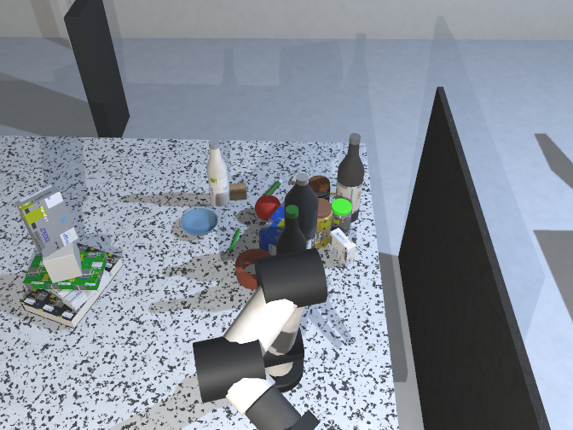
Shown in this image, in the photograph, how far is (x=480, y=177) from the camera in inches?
109.74

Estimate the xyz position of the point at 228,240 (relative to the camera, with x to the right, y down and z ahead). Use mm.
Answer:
(-170, 74, 1635)

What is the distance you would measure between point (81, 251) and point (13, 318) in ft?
0.801

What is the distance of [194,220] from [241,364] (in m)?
0.893

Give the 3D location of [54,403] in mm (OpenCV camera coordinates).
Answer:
(-534, 434, 1277)

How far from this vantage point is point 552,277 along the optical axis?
7.669 ft

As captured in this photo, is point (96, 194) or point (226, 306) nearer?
point (226, 306)

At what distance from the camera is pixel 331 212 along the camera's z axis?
154.6 centimetres

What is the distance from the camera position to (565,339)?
6.978ft

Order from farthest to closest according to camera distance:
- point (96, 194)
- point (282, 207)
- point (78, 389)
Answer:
point (96, 194), point (282, 207), point (78, 389)

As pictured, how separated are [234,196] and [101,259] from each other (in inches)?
18.12

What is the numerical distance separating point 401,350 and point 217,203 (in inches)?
36.32

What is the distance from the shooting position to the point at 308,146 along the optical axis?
6.396ft

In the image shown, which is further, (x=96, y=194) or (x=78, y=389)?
(x=96, y=194)

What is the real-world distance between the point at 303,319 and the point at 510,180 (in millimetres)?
1768

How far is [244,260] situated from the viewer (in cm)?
153.7

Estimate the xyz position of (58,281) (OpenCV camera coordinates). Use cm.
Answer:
(-58.3, 17.1, 141.5)

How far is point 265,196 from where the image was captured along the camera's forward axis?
166.2 centimetres

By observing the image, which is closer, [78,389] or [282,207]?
[78,389]

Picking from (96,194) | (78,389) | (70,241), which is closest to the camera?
(78,389)

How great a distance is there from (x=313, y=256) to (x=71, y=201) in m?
1.114

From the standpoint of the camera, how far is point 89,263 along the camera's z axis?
1.459 m

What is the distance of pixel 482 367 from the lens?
1.318 metres
